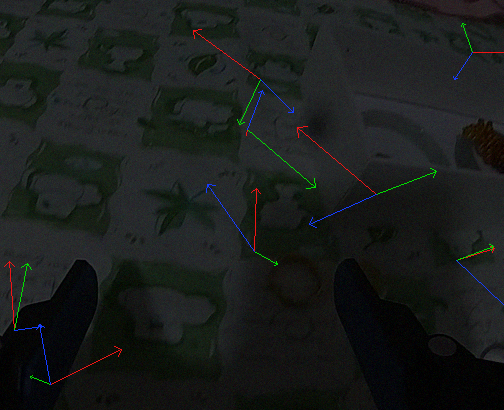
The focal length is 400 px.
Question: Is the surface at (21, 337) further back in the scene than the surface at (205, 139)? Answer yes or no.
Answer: No

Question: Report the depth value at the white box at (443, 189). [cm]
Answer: Roughly 15.7 centimetres

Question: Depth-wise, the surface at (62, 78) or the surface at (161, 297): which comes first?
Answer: The surface at (161, 297)

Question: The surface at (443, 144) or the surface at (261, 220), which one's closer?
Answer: The surface at (261, 220)

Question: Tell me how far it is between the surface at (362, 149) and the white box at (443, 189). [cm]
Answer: Roughly 4.5 centimetres

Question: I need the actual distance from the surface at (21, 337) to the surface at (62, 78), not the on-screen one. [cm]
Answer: Roughly 15.5 centimetres

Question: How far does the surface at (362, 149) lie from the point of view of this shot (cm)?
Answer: Roughly 14.3 centimetres

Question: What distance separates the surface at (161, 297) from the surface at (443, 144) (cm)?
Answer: Roughly 18.4 centimetres

